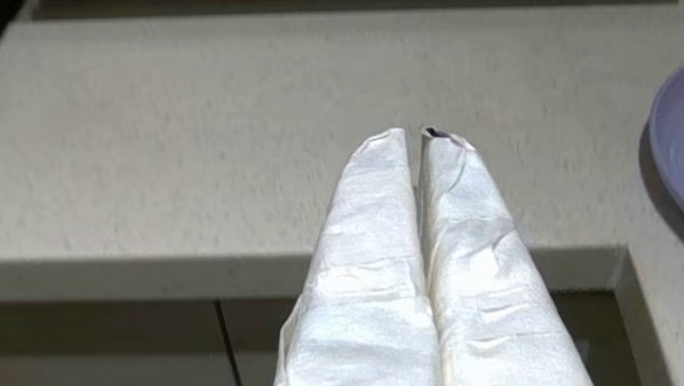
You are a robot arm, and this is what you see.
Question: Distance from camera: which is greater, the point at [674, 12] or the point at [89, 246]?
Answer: point at [674, 12]

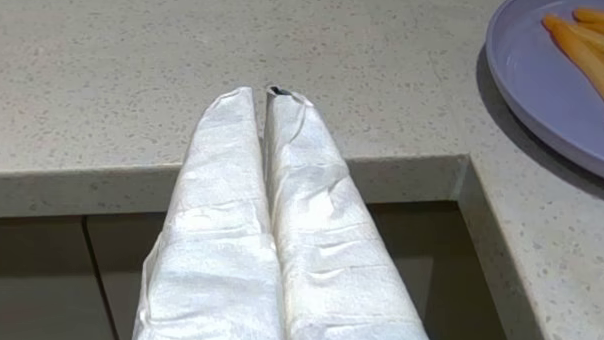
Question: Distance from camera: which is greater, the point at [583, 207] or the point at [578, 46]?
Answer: point at [578, 46]

